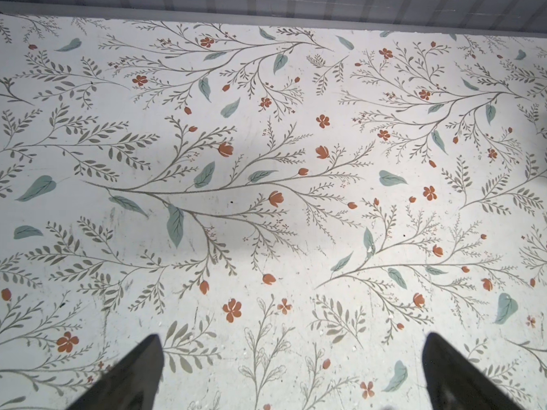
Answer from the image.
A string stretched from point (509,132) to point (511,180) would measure 7 centimetres.
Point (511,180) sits 30 centimetres from the camera.
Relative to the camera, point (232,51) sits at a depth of 34 centimetres.
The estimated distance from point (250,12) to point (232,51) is 10 centimetres.
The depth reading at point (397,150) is 31 centimetres.
